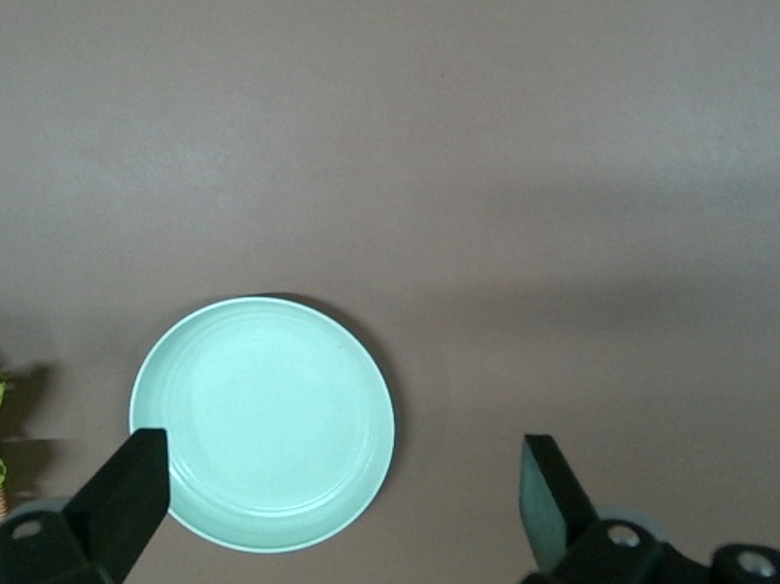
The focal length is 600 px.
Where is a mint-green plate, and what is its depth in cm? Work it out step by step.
Location: (270, 400)
Endpoints: (210, 306), (320, 539)
Span in the image = √((320 − 210)² + (539 − 306)²) = 258 px
Actual span ≈ 19.6 cm
Distance = focal length × actual span ÷ span in the image = 600 × 19.6 ÷ 258 = 45.6 cm
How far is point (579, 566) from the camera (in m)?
0.095
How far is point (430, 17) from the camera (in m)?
0.436
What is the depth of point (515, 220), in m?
0.450
